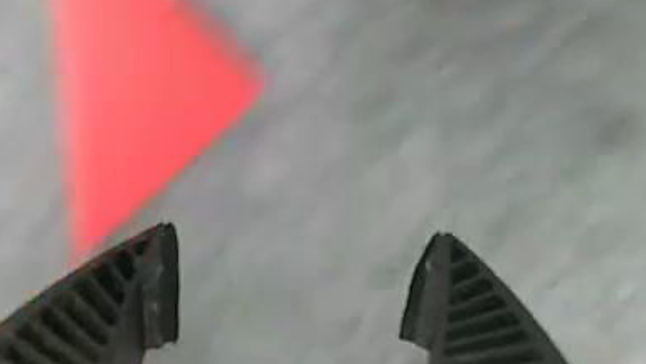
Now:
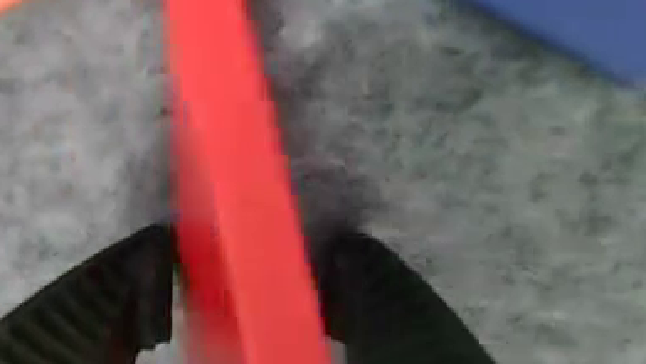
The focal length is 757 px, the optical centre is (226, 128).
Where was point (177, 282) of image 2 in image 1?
hidden
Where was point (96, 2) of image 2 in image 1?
out of view
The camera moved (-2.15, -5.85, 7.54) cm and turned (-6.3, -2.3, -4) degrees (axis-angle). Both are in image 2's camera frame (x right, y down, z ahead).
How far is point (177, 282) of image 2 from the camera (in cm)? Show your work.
In image 1: hidden, so can't triangulate
Depth ~ 12.6 cm
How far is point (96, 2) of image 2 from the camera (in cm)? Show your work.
In image 1: out of view, so can't triangulate
Depth ~ 10.5 cm
